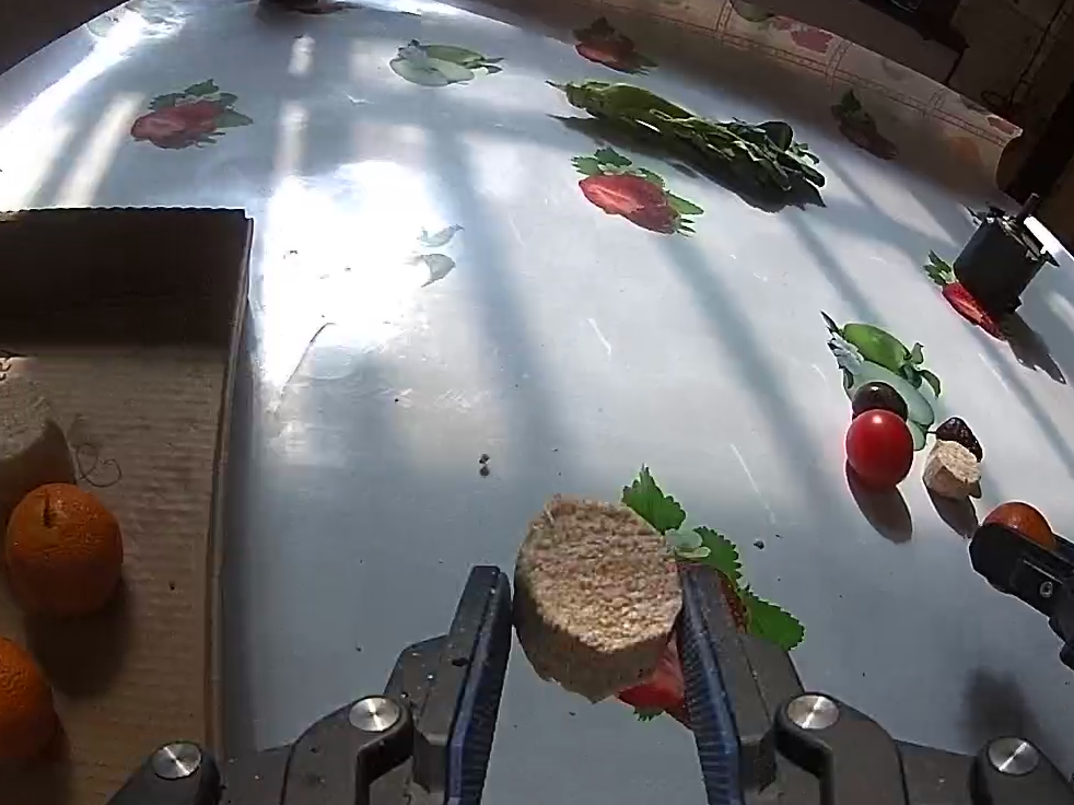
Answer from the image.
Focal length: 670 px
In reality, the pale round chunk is 3 cm wide.
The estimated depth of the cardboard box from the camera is 19 cm.
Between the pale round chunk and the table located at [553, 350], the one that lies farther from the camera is the table.
